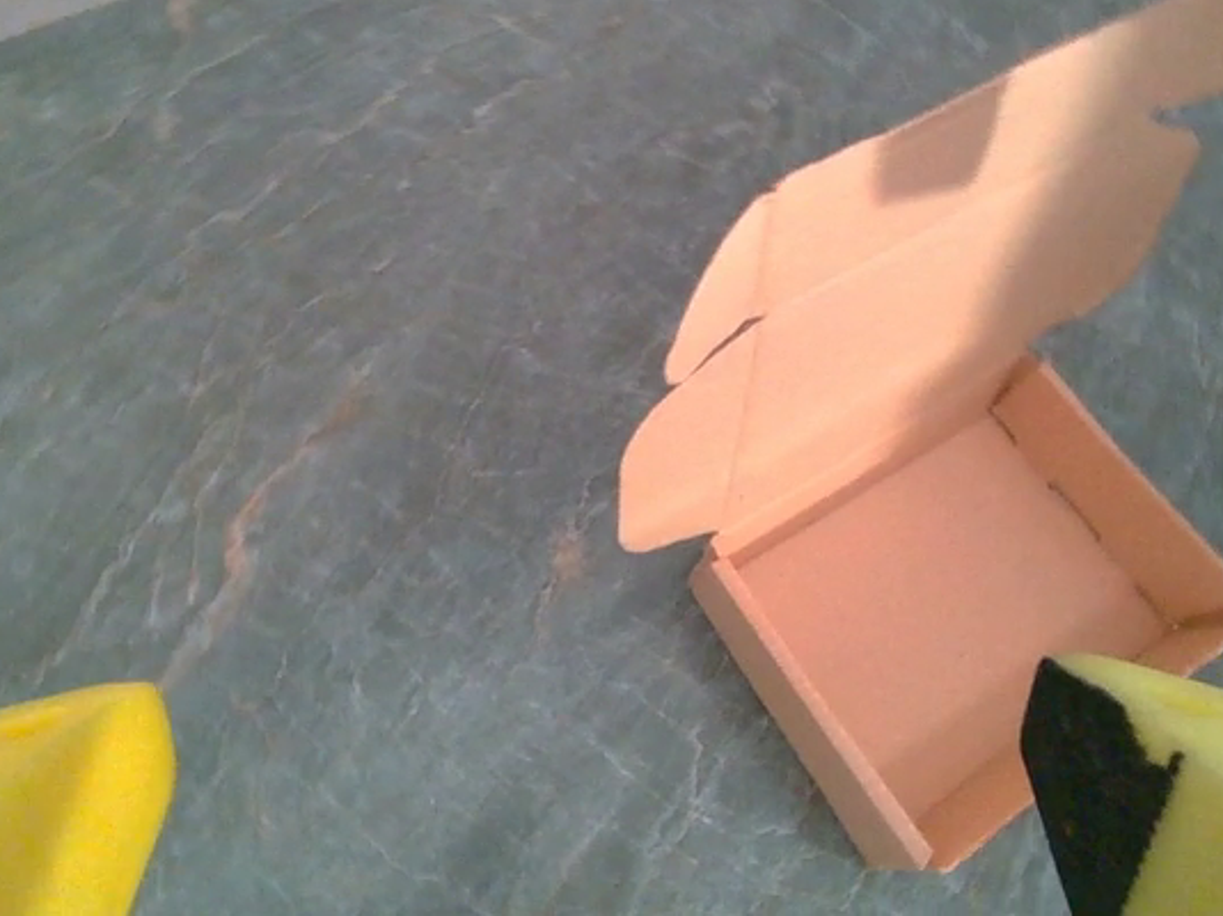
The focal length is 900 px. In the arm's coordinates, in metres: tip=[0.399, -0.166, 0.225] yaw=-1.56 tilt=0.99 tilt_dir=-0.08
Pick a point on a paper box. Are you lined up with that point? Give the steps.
Paper box: pixel (926, 516)
Spot straight below the gripper: (512, 831)
Error right in the picture ~ 0.149 m
Error up in the picture ~ 0.105 m
Picture right, in the arm's axes = (cos(yaw), sin(yaw)) = (cos(-1.56), sin(-1.56)) = (0.011, -1.000)
Picture up, in the arm's axes = (-sin(yaw), cos(yaw)) = (1.000, 0.011)
Move = error right * picture right + error up * picture up = 0.149 * (0.011, -1.000) + 0.105 * (1.000, 0.011) = (0.107, -0.148) m
Goal = tip + move = (0.399, -0.166) + (0.107, -0.148) = (0.506, -0.314) m
Distance to move = sqrt(0.107**2 + (-0.148)**2) = 0.183 m
Lined up (within 0.02 m)? 0.183 >= 0.02, so no
